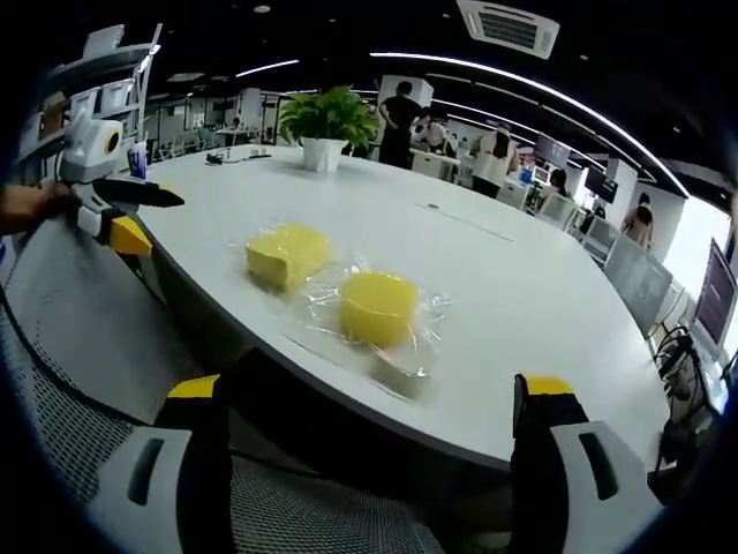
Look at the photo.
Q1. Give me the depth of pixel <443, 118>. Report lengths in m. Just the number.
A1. 4.87

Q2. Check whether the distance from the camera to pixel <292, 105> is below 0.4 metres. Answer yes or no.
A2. no

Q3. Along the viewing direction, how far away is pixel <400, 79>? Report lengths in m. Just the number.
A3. 4.02

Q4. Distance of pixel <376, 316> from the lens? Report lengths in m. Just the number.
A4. 0.22

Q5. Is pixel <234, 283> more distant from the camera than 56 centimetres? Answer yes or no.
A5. no

